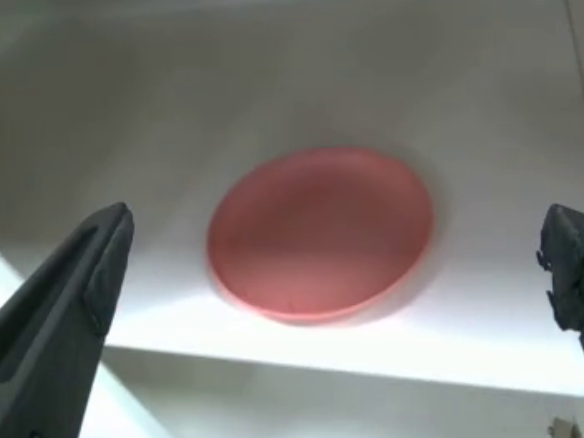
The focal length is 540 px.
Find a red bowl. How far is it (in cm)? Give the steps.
Position in the image: (319, 231)
Edge pixels: (212, 265), (430, 203)
Span in the image = sqrt((430 - 212)^2 + (265 - 203)^2) = 227 px
Real span ≈ 16.6 cm
Depth = focal length * real span / span in the image = 540 * 16.6 / 227 = 39.5 cm
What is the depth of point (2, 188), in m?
0.55
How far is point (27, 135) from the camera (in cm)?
59.7
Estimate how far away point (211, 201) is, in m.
0.46
